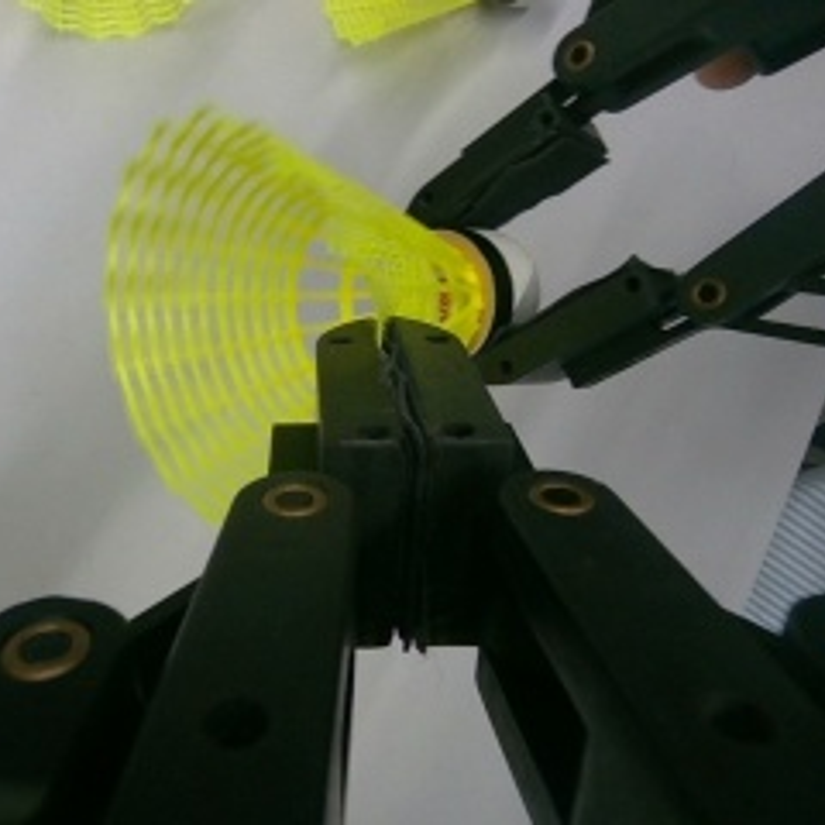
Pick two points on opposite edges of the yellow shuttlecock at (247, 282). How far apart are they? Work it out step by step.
True span ≈ 5.5 cm
Endpoints: (119, 370), (374, 196)
Span in the image = √((374 - 119)² + (370 - 196)²) = 309 px
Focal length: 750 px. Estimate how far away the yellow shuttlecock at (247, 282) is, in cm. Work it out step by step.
Distance from the camera = focal length × true span / span in the image = 750 × 5.5 / 309 = 13.3 cm
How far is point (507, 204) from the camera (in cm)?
15.4
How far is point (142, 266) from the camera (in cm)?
13.1
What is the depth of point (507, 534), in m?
0.076
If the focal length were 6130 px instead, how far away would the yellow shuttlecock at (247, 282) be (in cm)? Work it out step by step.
Distance from the camera = focal length × true span / span in the image = 6130 × 5.5 / 309 = 109.1 cm
